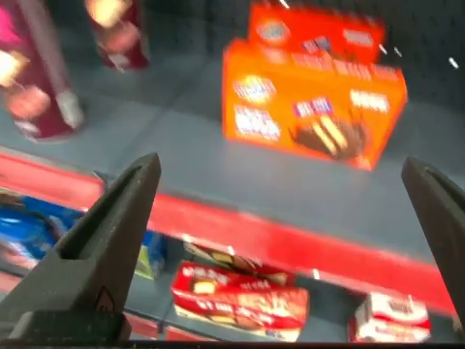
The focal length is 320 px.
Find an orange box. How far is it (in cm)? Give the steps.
Location: (313, 106)
Endpoints: (223, 87), (395, 122)
Size in pixels = √((395 - 223)² + (122 - 87)²) = 176 px
True size ≈ 18.2 cm
Distance = focal length · true size / size in pixels = 320 · 18.2 / 176 = 33.1 cm
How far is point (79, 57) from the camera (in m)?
0.46
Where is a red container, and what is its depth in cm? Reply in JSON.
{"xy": [5, 27], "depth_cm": 25.9}
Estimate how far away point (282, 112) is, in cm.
34.0
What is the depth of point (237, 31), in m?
0.48
